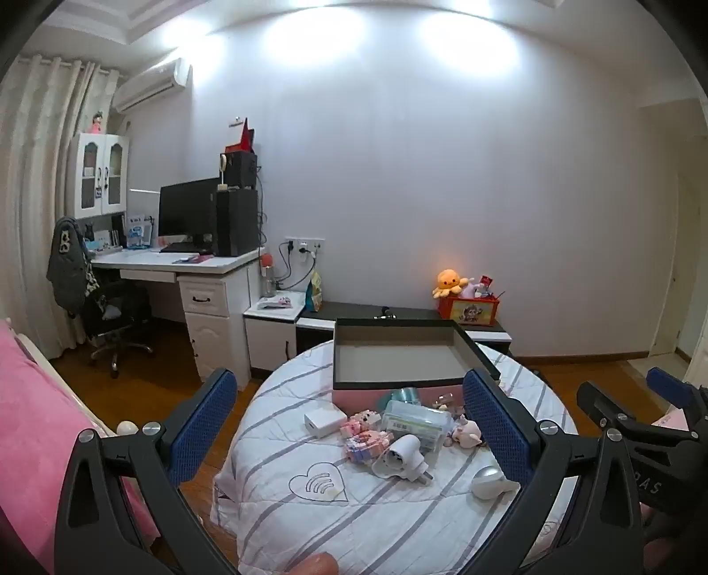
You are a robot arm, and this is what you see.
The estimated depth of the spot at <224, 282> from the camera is 1197 mm.
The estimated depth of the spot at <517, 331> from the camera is 1633 mm.
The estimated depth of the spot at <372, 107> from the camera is 1349 mm.
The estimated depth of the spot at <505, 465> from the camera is 65 mm.
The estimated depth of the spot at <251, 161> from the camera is 1367 mm.
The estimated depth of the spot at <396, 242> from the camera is 1575 mm.
